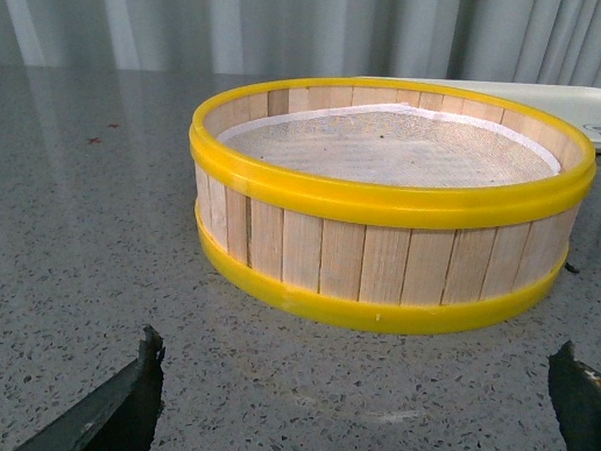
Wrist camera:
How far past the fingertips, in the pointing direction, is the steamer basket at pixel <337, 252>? 8.9 cm
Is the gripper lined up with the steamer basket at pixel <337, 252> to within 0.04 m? yes
